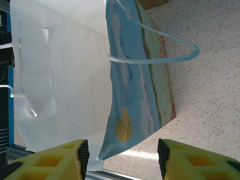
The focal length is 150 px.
Query: Determine the axial distance between the fingertips and the bag @ x=139, y=93.
Result: 85 millimeters
Query: how much left or right till im lined up with the bag @ x=139, y=93
Result: right 20 millimeters
